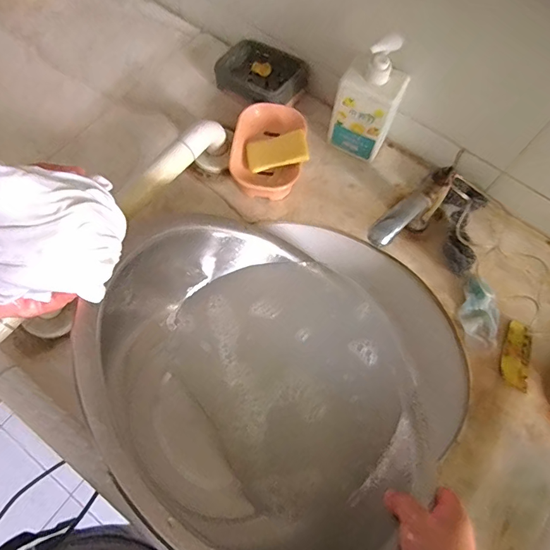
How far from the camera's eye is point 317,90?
2.114 ft

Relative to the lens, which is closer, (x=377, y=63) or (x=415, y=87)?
(x=377, y=63)

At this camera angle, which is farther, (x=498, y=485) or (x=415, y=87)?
(x=415, y=87)

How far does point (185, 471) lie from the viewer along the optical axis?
1.292 feet

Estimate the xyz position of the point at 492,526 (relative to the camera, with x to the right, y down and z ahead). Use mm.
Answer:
(245, 282, 462)

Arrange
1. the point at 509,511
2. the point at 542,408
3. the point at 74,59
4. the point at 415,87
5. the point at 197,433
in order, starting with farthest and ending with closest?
the point at 415,87 → the point at 74,59 → the point at 542,408 → the point at 509,511 → the point at 197,433

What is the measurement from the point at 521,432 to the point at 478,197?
31.2cm

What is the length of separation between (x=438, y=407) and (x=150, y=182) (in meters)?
0.491

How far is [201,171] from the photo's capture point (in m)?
0.610

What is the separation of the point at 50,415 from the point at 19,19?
68.9 centimetres

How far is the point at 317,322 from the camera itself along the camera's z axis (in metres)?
0.483

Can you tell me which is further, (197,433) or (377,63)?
(377,63)

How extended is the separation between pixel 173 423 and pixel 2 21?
73.5cm

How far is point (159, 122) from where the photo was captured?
2.127ft

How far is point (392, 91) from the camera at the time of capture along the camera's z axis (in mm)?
520

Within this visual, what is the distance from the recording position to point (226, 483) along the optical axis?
0.405 m

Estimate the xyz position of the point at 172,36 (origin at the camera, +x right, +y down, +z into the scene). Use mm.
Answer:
(-175, -409, 707)

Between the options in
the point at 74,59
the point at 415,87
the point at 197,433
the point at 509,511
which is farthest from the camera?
the point at 415,87

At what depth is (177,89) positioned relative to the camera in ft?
2.176

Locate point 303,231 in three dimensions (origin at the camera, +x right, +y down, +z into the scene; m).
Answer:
(0.041, -0.062, 0.593)

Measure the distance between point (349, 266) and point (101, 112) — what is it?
45.2 centimetres

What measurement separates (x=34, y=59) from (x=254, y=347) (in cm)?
59.3

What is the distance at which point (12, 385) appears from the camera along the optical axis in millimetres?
421
